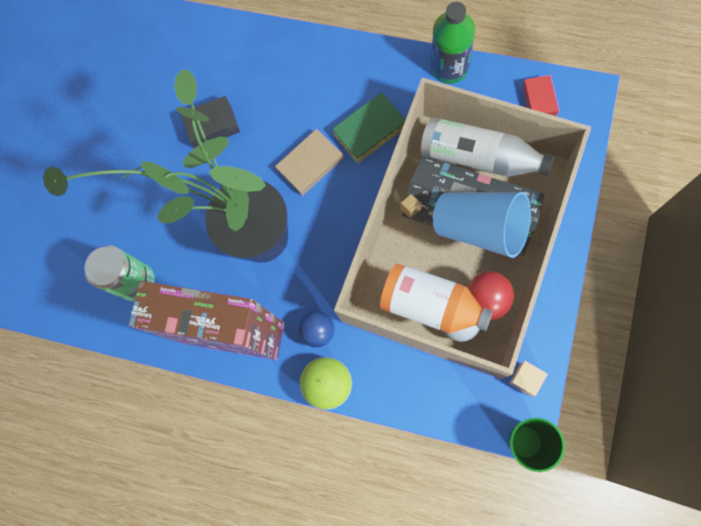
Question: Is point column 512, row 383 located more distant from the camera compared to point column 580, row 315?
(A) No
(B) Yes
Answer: (A) No

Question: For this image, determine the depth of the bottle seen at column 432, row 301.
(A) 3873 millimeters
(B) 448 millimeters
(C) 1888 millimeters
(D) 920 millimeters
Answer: (D) 920 millimeters

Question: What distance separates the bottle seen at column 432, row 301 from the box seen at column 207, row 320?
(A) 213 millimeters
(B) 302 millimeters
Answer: (B) 302 millimeters

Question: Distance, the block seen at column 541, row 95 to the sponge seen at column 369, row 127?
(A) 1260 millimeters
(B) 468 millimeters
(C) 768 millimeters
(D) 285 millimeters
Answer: (D) 285 millimeters

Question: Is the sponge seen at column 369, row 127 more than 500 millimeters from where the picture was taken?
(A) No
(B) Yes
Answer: (B) Yes

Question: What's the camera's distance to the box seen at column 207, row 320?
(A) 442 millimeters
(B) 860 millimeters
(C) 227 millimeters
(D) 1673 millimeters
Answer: (B) 860 millimeters

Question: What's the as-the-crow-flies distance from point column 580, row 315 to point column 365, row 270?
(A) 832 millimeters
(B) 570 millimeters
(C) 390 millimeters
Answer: (A) 832 millimeters

